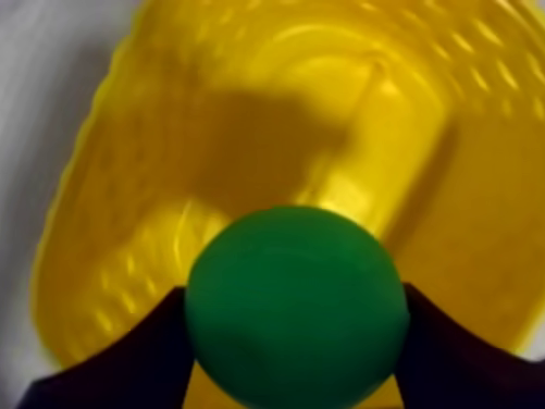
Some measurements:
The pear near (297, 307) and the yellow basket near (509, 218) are 12.9cm apart.
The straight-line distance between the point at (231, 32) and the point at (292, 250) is 14.5cm.
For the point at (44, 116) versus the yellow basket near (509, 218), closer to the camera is the yellow basket near (509, 218).
